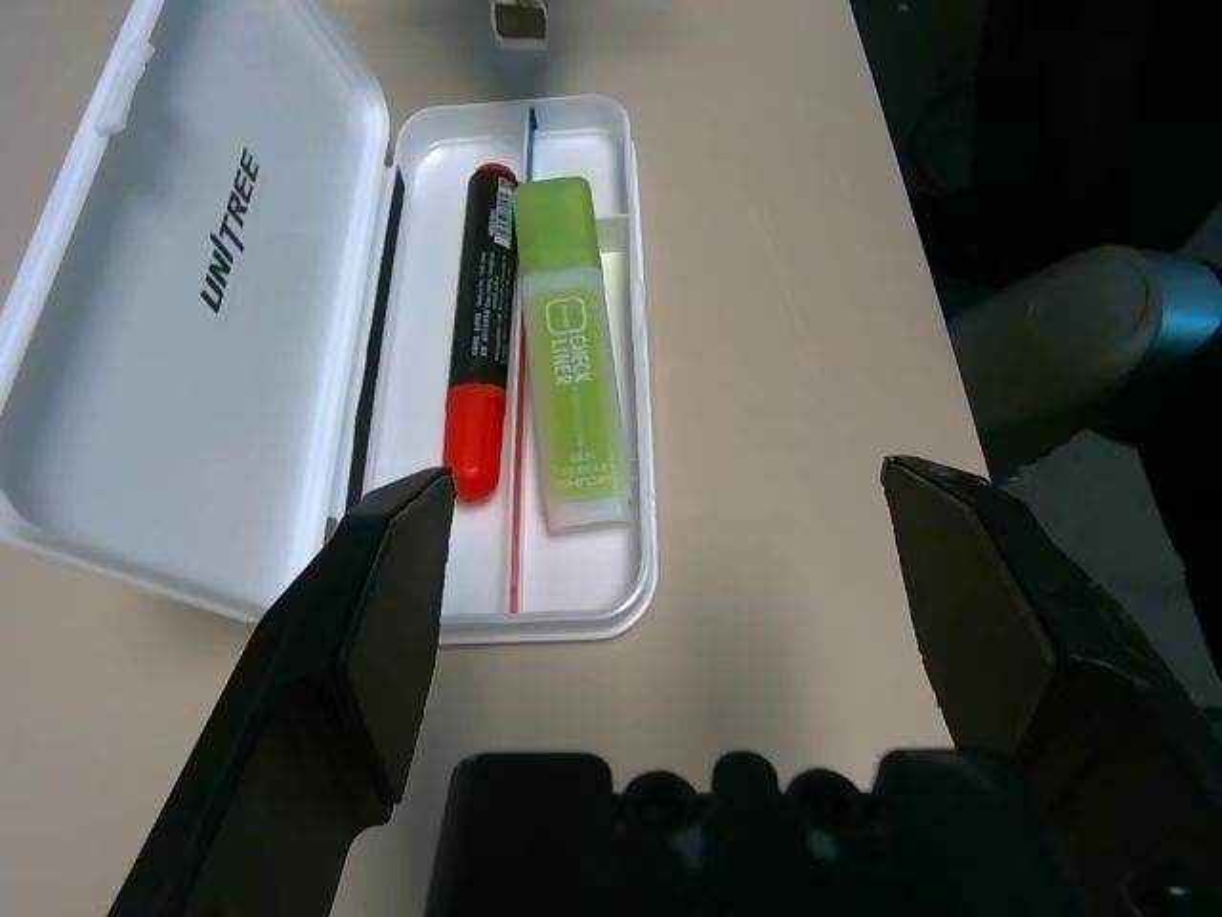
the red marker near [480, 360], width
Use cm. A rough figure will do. 2 cm
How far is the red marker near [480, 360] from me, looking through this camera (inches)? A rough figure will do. 9 in
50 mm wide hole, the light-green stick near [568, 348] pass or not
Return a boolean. True
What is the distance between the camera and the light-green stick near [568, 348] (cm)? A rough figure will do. 23 cm
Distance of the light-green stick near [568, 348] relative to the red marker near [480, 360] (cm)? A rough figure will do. 3 cm
